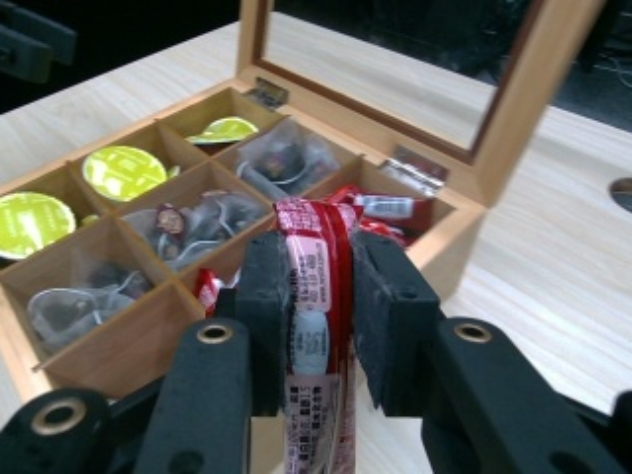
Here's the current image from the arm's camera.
Is the surface at x=241, y=105 less than 78 centimeters out from the lens? yes
need distance the surface at x=490, y=253 to the surface at x=139, y=190
Tell me briefly. Roughly 24.7 centimeters.
How much depth separates the surface at x=200, y=200 from the surface at x=510, y=259? Tell me briefly. Looks like 5.5 centimeters.
Can you tell if the surface at x=139, y=190 is more than 10 centimeters away from the camera? yes
